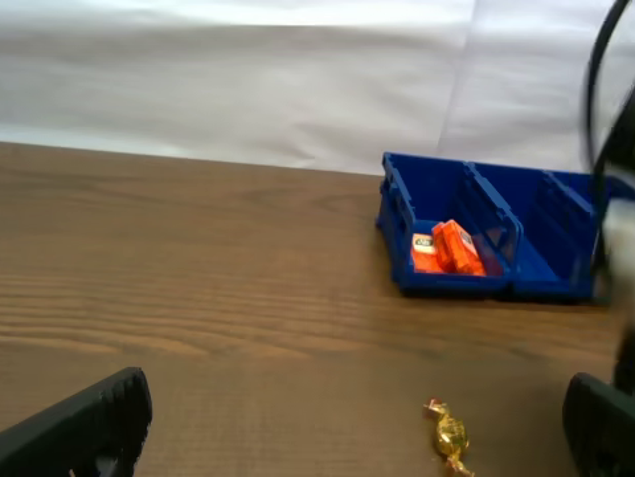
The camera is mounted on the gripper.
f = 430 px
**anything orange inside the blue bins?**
Yes, orange packets.

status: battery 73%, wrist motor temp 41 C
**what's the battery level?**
The battery is at 73%.

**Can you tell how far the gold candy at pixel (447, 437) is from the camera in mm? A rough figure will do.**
263 mm.

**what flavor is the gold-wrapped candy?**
Can't tell from the photo.

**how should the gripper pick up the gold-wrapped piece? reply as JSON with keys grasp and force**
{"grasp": "close on the thick middle, not the twisted wrapper ends", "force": "light"}

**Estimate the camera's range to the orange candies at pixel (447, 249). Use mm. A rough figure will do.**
397 mm.

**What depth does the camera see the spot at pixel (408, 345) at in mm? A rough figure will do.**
341 mm.

